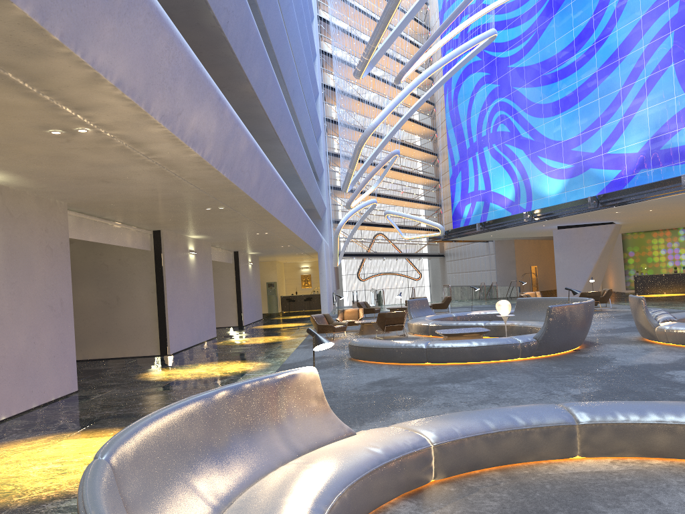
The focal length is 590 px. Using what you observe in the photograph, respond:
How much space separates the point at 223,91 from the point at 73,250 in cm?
604

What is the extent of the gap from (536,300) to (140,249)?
10.6 metres

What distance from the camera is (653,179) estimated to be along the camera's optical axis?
958 inches

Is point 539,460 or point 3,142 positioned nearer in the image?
point 539,460

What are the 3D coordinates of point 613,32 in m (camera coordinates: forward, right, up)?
(26.06, 11.89, 10.75)

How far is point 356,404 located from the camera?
8056mm

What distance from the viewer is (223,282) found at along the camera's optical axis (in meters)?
27.1

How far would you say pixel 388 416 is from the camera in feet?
23.7

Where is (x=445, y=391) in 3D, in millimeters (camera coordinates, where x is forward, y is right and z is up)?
(8600, 1489, -1652)

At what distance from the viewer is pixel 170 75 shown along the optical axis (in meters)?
6.02

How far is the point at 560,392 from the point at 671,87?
20.3m

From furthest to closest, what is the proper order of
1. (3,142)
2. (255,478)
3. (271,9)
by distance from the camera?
(271,9)
(3,142)
(255,478)

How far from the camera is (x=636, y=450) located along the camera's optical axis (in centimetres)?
496

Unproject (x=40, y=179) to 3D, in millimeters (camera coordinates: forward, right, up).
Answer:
(8622, -4392, 1428)

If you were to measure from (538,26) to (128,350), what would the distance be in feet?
87.6

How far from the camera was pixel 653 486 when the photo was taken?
4.40 m

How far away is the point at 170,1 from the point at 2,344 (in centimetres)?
631

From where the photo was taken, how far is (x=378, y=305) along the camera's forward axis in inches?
1591

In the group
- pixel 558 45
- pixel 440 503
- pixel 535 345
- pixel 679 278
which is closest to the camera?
pixel 440 503

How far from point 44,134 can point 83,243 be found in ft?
35.0

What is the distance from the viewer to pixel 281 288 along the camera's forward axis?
41.4 meters

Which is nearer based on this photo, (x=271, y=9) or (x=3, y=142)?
(x=3, y=142)

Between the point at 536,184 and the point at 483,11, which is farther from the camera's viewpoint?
the point at 536,184
